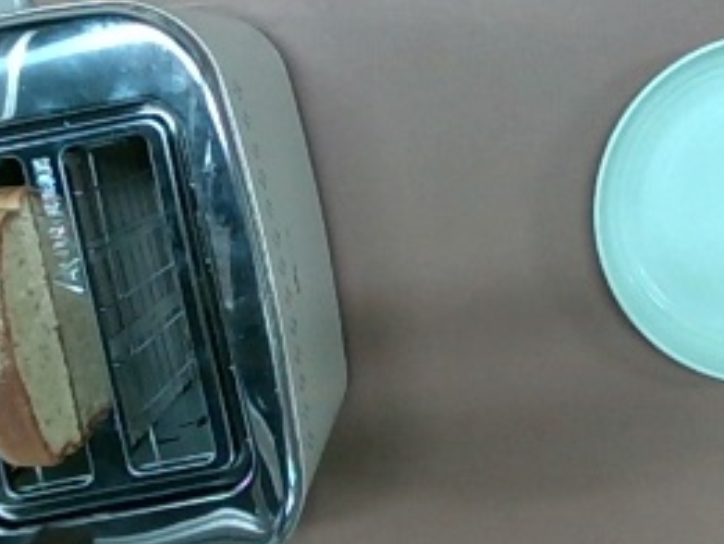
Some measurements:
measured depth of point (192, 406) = 18.4in.
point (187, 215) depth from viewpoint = 17.5in.
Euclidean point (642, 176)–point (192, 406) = 11.0in.
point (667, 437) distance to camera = 24.8in.
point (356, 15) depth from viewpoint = 23.5in.
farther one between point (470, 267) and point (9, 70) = Point (470, 267).
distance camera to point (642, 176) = 23.3in.
